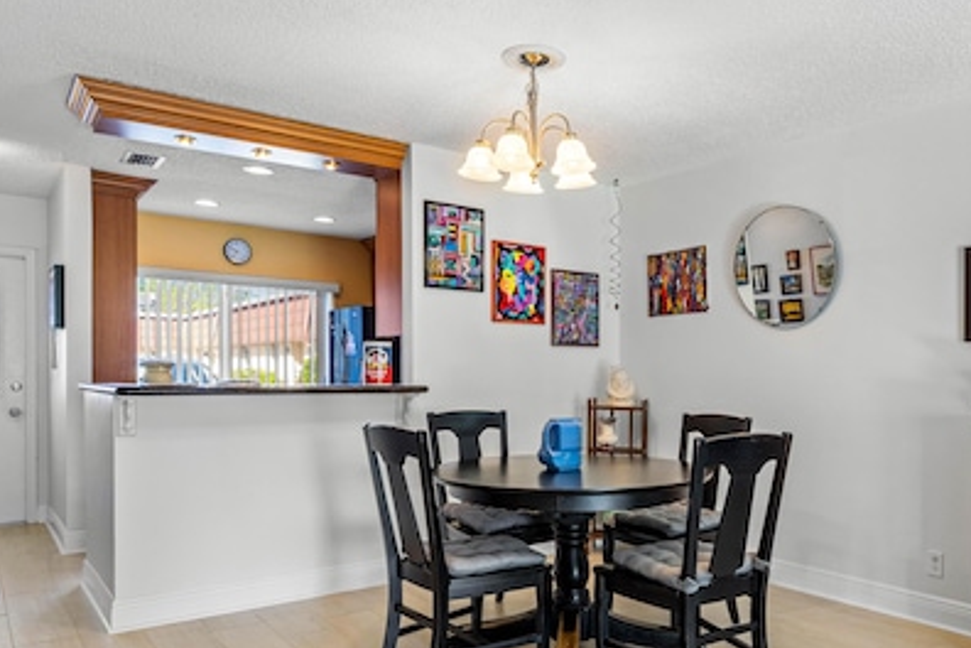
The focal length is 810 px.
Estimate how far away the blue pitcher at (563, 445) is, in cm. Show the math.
Edges: (560, 417), (560, 473)
Real span ≈ 20.5 cm
Span in pixels = 473 − 417 = 56 px
Depth = focal length × real span / span in pixels = 810 × 20.5 / 56 = 296.5 cm
